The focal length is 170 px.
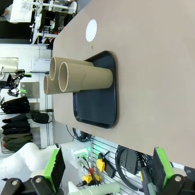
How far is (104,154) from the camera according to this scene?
2.783 ft

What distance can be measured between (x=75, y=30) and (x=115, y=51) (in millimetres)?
395

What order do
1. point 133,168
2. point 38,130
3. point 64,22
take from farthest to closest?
point 38,130
point 64,22
point 133,168

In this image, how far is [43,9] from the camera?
2.738 m

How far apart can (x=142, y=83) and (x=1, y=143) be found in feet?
14.147

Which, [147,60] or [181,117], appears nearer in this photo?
[181,117]

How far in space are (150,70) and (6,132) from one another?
13.330 ft

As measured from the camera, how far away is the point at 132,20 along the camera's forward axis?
0.442m

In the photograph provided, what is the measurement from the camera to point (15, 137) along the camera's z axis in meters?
3.620

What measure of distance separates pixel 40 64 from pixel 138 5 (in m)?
3.893

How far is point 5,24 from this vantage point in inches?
141.63

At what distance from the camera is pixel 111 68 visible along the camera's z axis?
53.9 cm

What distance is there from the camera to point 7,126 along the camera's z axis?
11.624 ft

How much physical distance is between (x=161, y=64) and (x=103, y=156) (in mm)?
638

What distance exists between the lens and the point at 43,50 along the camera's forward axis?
4.121m

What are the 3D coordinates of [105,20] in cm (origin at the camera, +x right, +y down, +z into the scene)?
(2.7, -28.5, 56.3)

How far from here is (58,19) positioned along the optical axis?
2.708 meters

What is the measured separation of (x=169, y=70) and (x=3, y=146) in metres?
4.424

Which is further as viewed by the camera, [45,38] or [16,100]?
[16,100]

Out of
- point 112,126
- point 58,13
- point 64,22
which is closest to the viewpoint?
point 112,126

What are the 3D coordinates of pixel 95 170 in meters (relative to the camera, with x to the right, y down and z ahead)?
(-0.012, 0.449, 0.936)

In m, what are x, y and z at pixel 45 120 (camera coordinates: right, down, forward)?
(-1.319, 0.582, 3.974)
